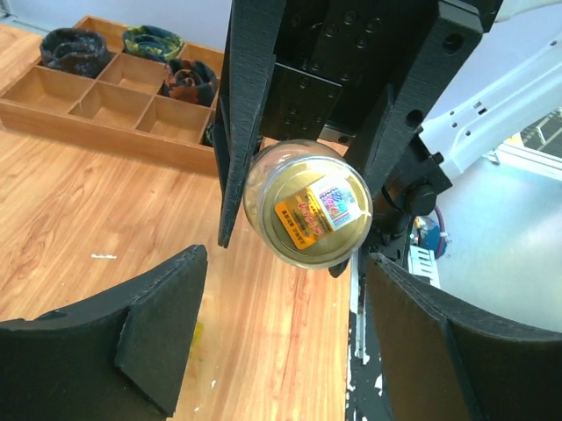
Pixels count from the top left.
How far does the sticker lie from the point of view of this shot? -> 4.5 inches.
Can you estimate how wide the sticker actually is? -> 0.7 inches.
what length is the sticker -> 1.0 inches.
How far is the wooden tray from me, looking through this camera? -> 20.3 inches.
Tell me how far into the scene the pill bottle sits, measured from the camera. -> 4.5 inches.
Can you measure the wooden tray at (116, 113) to the pill bottle at (307, 202)? -> 19.8 inches.
